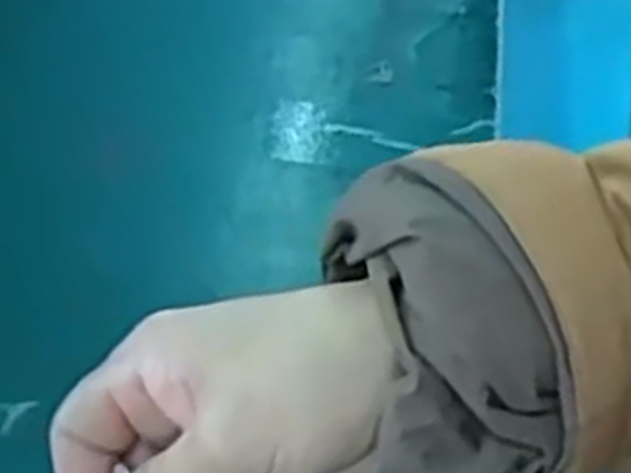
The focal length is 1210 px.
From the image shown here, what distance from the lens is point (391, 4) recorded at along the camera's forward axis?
58.4 cm

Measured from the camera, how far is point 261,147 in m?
0.52

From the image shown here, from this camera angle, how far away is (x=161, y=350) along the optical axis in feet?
1.15

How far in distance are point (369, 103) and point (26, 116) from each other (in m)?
0.15

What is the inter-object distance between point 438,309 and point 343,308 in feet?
0.13

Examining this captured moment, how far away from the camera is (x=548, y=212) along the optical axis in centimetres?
32.4

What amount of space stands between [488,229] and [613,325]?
1.64 inches

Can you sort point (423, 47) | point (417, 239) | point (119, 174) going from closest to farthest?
point (417, 239) < point (119, 174) < point (423, 47)

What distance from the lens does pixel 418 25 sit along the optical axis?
573 millimetres

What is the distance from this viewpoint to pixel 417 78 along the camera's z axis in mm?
550

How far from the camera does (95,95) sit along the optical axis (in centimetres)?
53.6

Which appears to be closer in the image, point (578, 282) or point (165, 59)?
point (578, 282)

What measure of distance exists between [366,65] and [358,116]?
3.3 centimetres

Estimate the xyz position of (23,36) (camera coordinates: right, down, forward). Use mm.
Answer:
(-137, -94, 558)

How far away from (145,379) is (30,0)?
299 mm

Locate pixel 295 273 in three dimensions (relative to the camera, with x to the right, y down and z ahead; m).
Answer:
(-0.008, 0.015, 0.483)

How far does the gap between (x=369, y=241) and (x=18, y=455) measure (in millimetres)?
158

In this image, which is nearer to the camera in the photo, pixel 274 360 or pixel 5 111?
pixel 274 360

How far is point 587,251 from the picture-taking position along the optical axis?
32.3 cm

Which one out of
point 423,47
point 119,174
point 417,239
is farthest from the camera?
point 423,47

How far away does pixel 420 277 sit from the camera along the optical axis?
31.4 cm

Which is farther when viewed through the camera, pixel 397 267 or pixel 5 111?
pixel 5 111

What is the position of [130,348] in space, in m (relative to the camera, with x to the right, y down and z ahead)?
(-0.054, 0.033, 0.358)
